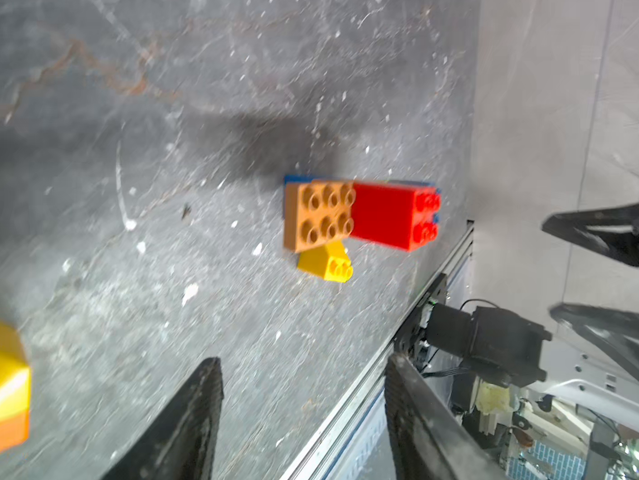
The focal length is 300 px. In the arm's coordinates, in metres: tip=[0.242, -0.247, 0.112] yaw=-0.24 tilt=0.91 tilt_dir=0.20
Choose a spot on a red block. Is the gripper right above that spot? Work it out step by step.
Red block: at (393, 211)
Going straight down, the gripper lands at: (161, 292)
Offset right in the image ≈ 0.088 m
Offset up in the image ≈ 0.038 m
Image right, in the arm's axes = (cos(yaw), sin(yaw)) = (cos(-0.24), sin(-0.24)) = (0.971, -0.238)
Image up, in the arm's axes = (-sin(yaw), cos(yaw)) = (0.238, 0.971)
Move = offset right * image right + offset up * image up = 0.088 * (0.971, -0.238) + 0.038 * (0.238, 0.971) = (0.094, 0.016) m
Target = tip + move = (0.242, -0.247) + (0.094, 0.016) = (0.336, -0.231) m
Distance to move = sqrt(0.094^2 + 0.016^2) = 0.095 m
Lined up (within 0.02 m)? 0.095 >= 0.02, so no
